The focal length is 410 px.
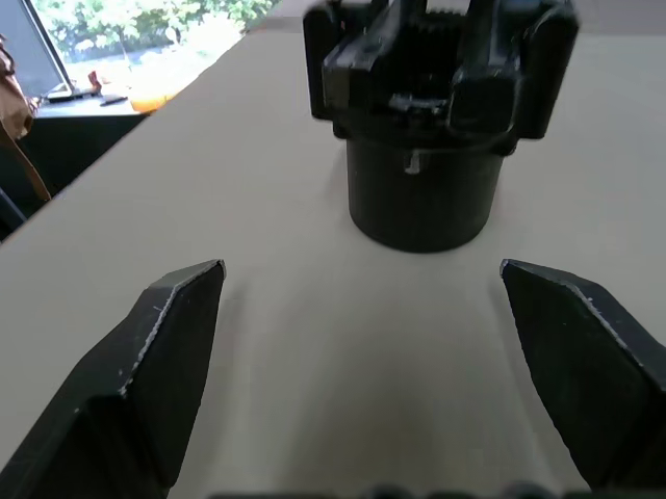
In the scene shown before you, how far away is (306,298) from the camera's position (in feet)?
0.40

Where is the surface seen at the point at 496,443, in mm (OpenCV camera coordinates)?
(36, 42, 88)

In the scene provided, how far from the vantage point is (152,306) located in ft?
0.23

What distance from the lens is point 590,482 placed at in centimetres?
6.7

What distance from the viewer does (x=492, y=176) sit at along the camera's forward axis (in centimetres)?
11.9

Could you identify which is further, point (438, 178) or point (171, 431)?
point (438, 178)

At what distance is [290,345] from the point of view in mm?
110

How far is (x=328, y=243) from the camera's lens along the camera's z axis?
13.9 cm

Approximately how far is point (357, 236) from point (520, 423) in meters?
0.07

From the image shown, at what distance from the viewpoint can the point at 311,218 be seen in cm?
14.9

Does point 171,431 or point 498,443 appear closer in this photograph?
point 171,431

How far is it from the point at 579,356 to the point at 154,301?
74mm

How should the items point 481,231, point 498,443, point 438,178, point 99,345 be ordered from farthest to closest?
point 481,231 > point 438,178 > point 498,443 > point 99,345

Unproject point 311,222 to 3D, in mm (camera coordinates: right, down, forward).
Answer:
(-7, -9, 147)

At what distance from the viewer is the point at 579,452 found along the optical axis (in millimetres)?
70

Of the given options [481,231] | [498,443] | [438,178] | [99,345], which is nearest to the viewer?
[99,345]

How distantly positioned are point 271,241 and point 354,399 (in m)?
0.06

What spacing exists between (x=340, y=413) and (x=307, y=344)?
2.1 centimetres

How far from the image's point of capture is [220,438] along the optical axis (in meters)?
0.10

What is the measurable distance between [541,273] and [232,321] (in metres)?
0.08

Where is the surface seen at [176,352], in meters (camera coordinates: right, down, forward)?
(-0.026, 0.018, 0.070)

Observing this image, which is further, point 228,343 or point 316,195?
point 316,195
